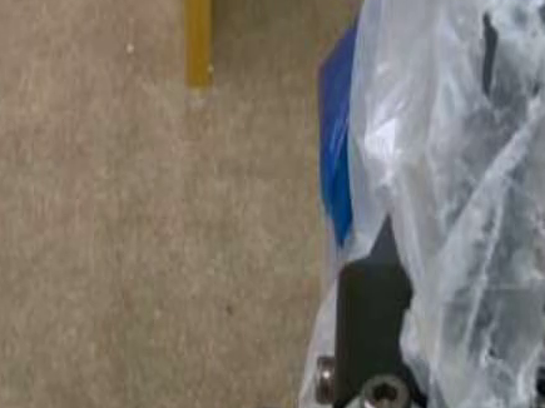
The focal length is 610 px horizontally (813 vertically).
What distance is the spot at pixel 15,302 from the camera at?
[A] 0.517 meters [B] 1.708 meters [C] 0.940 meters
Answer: A
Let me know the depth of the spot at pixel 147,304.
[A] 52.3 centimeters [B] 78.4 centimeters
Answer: A
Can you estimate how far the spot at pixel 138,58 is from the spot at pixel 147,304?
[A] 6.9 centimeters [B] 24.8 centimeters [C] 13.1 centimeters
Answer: B
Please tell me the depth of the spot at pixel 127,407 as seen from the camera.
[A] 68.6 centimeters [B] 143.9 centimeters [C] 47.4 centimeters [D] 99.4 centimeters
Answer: C
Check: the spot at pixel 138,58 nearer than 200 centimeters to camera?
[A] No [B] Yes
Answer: B
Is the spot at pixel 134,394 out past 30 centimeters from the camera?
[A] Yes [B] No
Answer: A
